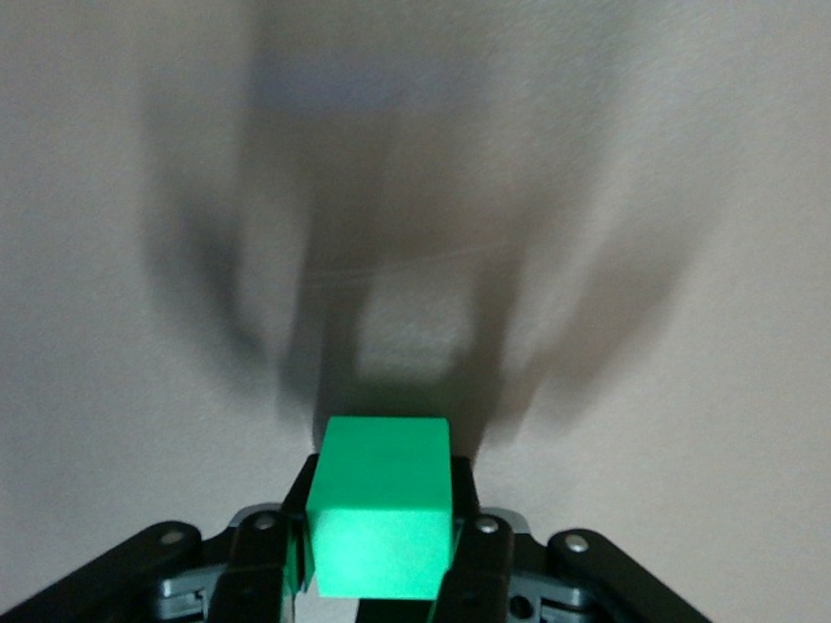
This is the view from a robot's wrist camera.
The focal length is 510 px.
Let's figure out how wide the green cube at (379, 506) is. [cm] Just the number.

3.4

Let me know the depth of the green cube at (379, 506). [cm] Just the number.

11.9

